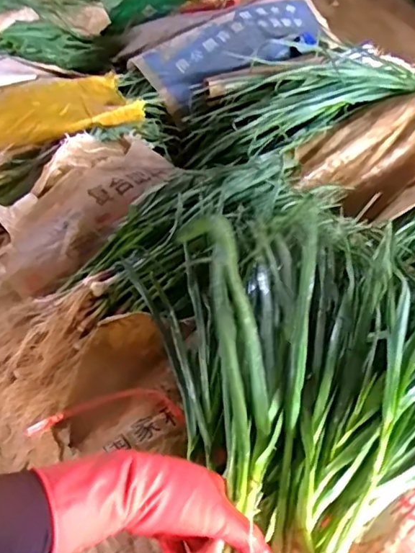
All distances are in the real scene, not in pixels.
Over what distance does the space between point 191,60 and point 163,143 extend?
30.3 cm

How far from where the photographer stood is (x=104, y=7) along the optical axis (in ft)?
5.96

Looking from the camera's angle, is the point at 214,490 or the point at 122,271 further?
the point at 122,271

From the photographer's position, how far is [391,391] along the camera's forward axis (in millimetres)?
494

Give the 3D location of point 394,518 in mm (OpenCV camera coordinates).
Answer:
(177, 231, 514)

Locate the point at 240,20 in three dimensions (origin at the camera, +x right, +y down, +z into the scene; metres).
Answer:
(0.085, -0.693, 1.491)

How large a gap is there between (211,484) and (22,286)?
59.6 centimetres

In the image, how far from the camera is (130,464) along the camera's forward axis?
37.9cm

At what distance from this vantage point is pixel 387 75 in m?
1.35

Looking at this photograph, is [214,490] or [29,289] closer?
[214,490]

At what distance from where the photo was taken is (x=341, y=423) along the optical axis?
486mm

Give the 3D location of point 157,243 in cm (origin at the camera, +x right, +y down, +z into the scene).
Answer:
(-8.2, -5.4, 86.2)

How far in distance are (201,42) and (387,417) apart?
1.24 metres

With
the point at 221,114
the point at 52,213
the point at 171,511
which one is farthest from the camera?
the point at 221,114

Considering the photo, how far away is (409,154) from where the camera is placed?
1232mm

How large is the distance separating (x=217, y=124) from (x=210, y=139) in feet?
0.13

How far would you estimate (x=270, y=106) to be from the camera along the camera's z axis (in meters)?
1.27

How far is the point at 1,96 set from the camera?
48.16 inches

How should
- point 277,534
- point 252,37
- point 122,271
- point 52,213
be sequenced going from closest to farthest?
point 277,534 < point 122,271 < point 52,213 < point 252,37

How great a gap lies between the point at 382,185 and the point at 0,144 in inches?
32.92

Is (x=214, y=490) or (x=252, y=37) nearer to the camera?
(x=214, y=490)

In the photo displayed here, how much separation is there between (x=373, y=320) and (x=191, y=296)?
0.908 ft

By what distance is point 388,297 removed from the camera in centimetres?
58.8
